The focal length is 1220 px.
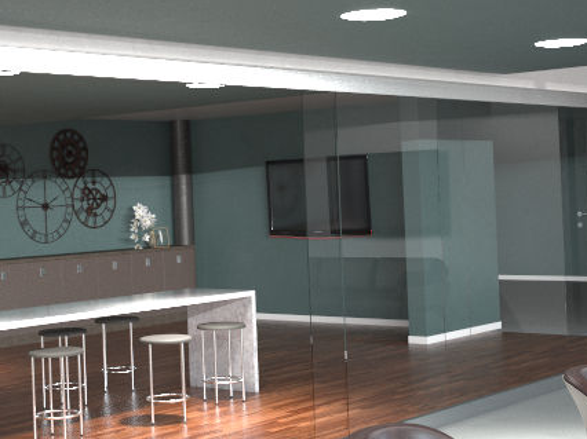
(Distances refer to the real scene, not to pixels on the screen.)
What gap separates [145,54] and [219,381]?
11.1ft

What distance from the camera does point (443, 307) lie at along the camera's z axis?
7.14 m

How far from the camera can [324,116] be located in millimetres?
6285

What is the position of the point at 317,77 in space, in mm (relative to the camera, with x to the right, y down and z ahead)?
(120, -720, 6195)

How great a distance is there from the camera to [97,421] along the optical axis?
7490mm

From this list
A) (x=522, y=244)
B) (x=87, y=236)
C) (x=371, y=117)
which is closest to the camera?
(x=371, y=117)

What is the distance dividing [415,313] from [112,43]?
2713mm

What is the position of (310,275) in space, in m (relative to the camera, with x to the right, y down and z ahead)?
(0.08, 0.28, 6.17)

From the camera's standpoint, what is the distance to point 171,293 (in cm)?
837

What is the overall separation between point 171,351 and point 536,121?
13.7 ft

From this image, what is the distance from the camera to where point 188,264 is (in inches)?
529

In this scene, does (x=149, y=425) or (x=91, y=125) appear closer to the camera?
(x=149, y=425)

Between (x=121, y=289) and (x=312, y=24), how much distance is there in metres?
8.12

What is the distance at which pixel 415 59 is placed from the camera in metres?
6.42

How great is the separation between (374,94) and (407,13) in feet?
6.41

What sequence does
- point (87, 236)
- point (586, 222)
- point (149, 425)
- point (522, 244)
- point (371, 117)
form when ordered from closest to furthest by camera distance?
point (371, 117) → point (149, 425) → point (522, 244) → point (586, 222) → point (87, 236)

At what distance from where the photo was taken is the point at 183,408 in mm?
7364

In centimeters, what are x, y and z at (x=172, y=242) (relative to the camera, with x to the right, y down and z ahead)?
(-137, 27, 1383)

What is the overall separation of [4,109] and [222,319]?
2.15 meters

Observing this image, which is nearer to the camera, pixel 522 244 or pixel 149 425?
pixel 149 425

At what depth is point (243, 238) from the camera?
1342cm

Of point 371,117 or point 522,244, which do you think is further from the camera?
point 522,244

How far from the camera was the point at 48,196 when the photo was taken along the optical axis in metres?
12.4
